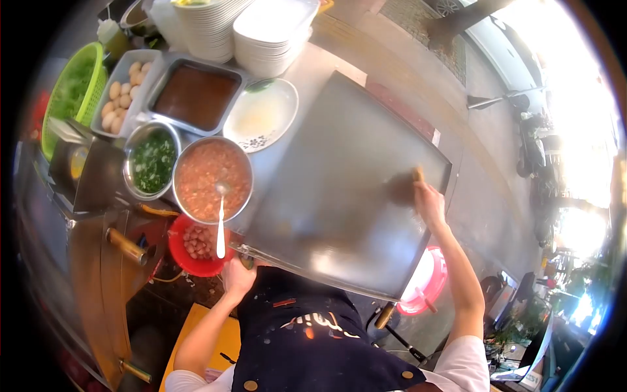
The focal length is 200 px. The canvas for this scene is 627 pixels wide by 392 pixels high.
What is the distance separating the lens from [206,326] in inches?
12.44

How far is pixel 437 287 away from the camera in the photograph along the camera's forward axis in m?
0.81

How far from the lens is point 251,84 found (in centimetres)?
43.1

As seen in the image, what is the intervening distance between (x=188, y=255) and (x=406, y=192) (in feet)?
3.63

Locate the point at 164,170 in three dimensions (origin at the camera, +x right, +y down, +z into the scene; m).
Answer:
(-0.383, -0.073, 0.385)

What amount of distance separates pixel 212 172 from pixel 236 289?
0.888 feet

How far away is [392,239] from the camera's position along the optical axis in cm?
62.8

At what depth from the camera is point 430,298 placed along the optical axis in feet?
2.59

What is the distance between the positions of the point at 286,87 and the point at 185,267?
936mm

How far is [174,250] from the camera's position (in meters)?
0.82

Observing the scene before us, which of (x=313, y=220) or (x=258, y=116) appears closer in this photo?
(x=258, y=116)

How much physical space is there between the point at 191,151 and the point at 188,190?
0.265ft

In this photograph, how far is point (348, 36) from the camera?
4.737 feet

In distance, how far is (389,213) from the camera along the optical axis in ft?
2.06

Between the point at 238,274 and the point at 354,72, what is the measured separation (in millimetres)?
670

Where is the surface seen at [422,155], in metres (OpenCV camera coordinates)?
(0.350, -0.153, 0.610)

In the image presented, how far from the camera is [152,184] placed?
367 millimetres

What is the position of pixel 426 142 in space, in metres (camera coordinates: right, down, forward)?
(0.379, -0.205, 0.618)

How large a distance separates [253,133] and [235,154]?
0.11m

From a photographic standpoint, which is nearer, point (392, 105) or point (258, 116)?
point (258, 116)
